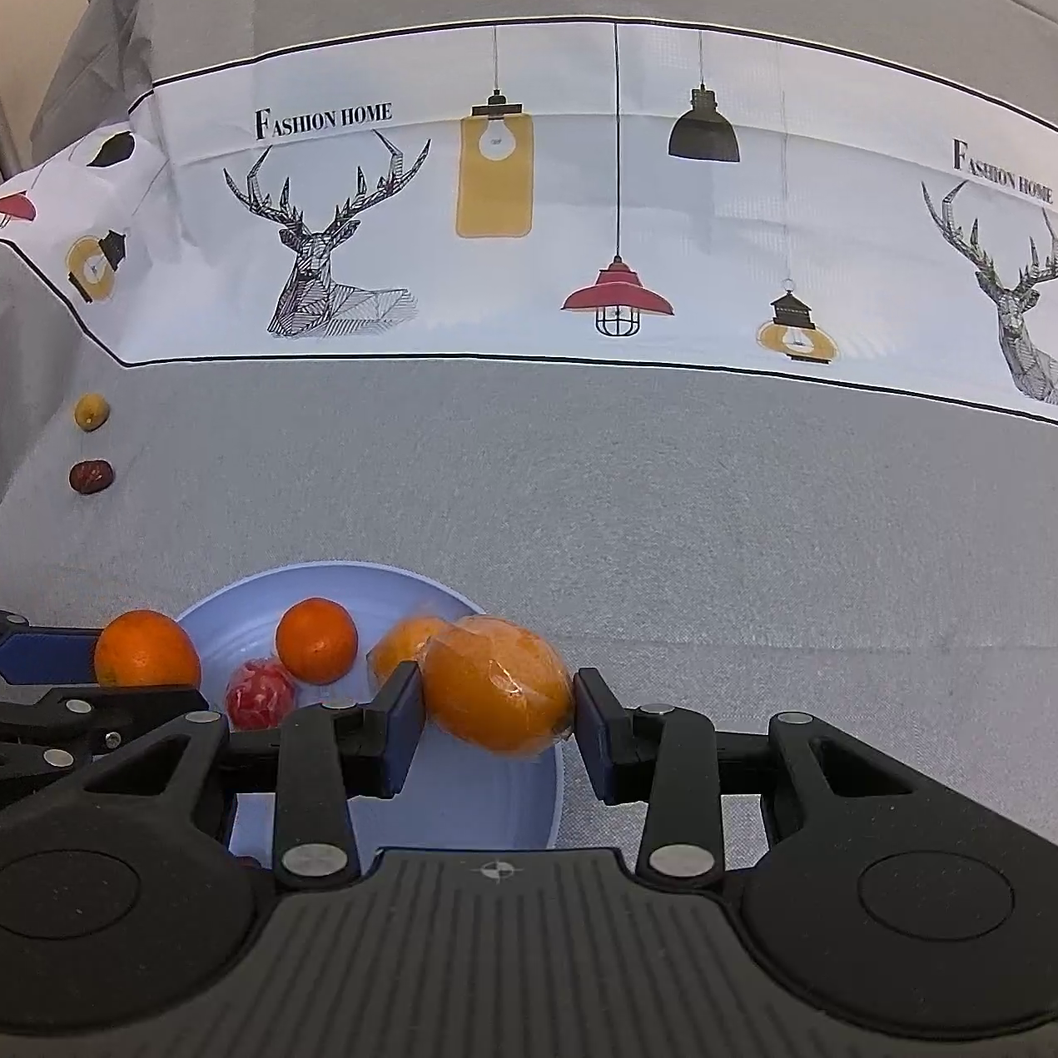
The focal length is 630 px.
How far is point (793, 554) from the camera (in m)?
0.30
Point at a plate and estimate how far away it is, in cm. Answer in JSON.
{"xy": [465, 797], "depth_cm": 22.8}
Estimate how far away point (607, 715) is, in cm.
11.1
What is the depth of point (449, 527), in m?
0.32
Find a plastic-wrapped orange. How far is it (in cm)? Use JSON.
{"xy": [494, 683], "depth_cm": 13.2}
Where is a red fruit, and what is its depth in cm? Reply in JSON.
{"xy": [262, 695], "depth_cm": 23.7}
